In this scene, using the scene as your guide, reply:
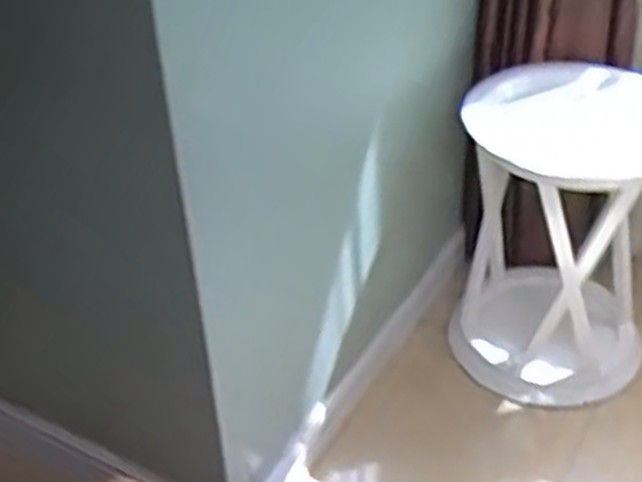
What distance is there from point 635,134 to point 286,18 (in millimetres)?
702

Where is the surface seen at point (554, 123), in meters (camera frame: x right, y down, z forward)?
(0.428, -0.216, 1.648)

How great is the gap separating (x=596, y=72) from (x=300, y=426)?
0.896 m

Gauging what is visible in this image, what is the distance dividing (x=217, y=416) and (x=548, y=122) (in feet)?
2.608

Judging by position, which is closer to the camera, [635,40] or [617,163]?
[617,163]

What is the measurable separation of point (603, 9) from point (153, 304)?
103.8 cm

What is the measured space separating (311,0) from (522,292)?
37.08 inches

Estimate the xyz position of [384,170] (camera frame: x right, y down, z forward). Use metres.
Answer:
(0.120, -0.133, 1.703)

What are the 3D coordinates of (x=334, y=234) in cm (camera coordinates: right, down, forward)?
(2.4, -1.1, 161.2)

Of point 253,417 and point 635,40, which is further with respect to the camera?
point 635,40

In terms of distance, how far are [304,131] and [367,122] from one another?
150mm

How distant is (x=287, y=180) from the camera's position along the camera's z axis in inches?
58.22

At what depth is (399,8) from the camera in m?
1.562

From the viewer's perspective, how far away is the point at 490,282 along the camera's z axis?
198.9cm

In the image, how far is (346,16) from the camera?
1.451 meters

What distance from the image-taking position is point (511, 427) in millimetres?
1801

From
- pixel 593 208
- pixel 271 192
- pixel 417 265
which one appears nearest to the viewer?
pixel 271 192

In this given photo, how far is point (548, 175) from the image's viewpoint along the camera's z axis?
158.2 cm

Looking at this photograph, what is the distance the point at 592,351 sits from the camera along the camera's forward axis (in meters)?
1.791

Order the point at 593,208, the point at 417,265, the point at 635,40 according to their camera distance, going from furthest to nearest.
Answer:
the point at 417,265 → the point at 635,40 → the point at 593,208

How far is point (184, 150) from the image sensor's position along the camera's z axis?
1.212m

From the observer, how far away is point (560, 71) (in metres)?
1.805

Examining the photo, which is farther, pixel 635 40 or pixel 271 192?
pixel 635 40
